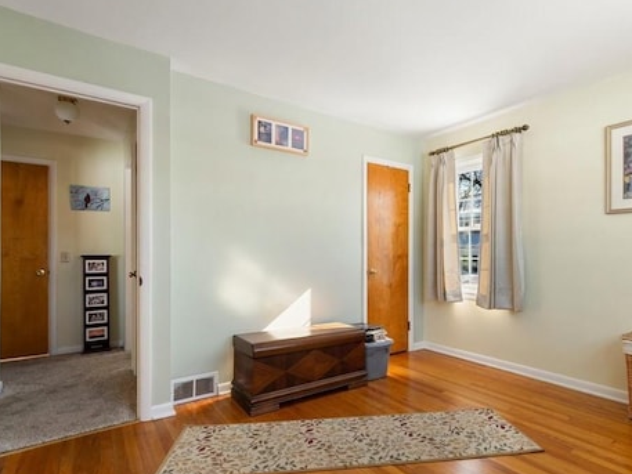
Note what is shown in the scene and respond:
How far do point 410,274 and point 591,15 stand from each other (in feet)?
9.12

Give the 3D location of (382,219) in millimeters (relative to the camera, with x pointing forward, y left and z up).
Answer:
(4100, -737, 190)

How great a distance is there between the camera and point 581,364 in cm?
285

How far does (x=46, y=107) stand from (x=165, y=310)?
252 centimetres

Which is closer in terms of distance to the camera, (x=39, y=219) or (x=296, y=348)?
(x=296, y=348)

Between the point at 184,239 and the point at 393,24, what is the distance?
2.02 m

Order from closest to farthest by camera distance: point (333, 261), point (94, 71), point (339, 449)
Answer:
point (339, 449) → point (94, 71) → point (333, 261)

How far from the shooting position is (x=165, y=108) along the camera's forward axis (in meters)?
2.75

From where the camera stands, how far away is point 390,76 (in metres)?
2.93

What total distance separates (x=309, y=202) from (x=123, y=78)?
65.8 inches

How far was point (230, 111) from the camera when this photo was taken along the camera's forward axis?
124 inches

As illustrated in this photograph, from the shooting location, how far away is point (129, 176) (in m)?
4.12

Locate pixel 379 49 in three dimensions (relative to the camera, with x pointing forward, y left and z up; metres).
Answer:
(2.54, -0.43, 1.24)

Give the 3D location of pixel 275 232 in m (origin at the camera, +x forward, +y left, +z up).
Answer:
(3.35, 0.33, 0.03)

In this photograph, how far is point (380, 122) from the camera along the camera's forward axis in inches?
155

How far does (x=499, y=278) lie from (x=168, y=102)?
10.0 feet

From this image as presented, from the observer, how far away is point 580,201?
2918 mm

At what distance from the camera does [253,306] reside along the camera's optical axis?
320 cm

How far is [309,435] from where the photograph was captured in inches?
88.4

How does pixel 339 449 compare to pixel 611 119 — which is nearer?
pixel 339 449

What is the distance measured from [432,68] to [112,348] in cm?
449

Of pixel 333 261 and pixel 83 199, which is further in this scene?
pixel 83 199

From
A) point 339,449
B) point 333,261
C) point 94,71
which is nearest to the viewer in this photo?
point 339,449
